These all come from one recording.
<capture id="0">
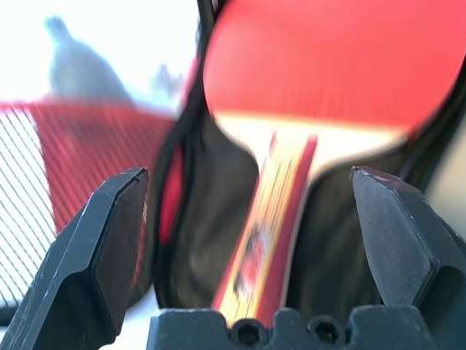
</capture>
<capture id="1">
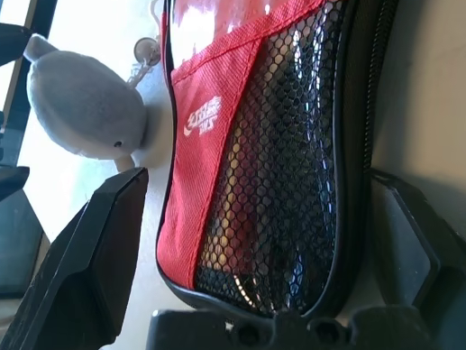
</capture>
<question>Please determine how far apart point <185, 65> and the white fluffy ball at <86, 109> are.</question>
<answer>About 8.1 centimetres</answer>
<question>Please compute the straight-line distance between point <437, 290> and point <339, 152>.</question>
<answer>About 4.7 centimetres</answer>
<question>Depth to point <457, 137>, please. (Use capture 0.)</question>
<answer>About 16.9 centimetres</answer>
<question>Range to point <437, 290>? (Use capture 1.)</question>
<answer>About 8.0 centimetres</answer>
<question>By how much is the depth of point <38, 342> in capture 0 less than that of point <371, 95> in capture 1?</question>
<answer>5.6 centimetres</answer>
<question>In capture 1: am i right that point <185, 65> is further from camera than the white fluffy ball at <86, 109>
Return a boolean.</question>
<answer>False</answer>
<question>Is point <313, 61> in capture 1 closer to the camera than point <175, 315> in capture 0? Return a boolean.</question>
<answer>False</answer>
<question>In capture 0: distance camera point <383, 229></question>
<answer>About 10.6 centimetres</answer>
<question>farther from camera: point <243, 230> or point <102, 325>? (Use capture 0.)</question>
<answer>Point <243, 230></answer>
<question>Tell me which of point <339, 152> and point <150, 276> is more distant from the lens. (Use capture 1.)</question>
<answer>Point <150, 276></answer>
